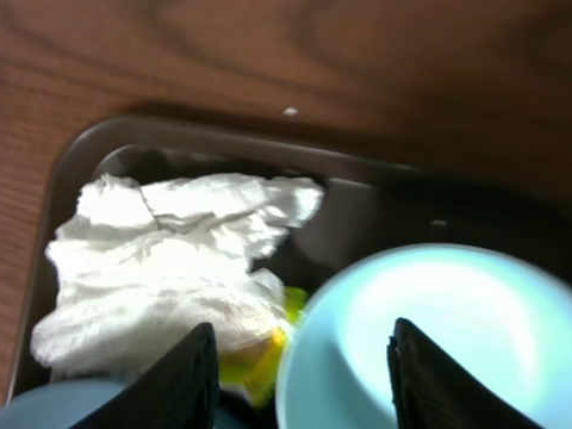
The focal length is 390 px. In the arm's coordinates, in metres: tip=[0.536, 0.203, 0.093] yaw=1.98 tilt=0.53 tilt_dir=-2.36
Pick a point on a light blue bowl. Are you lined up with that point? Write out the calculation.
Light blue bowl: at (499, 314)
Where the gripper would land: (325, 314)
Gap right in the picture ~ 0.064 m
Gap up in the picture ~ 0.000 m
Picture right, in the arm's axes = (cos(yaw), sin(yaw)) = (cos(1.98), sin(1.98)) = (-0.398, 0.917)
Picture up, in the arm's axes = (-sin(yaw), cos(yaw)) = (-0.917, -0.398)
Move = gap right * picture right + gap up * picture up = 0.064 * (-0.398, 0.917) + 0.000 * (-0.917, -0.398) = (-0.025, 0.059) m
Target = tip + move = (0.536, 0.203) + (-0.025, 0.059) = (0.511, 0.262) m
Length of the move = sqrt((-0.025)**2 + 0.059**2) = 0.064 m
Lined up (within 0.02 m)? 0.064 >= 0.02, so no
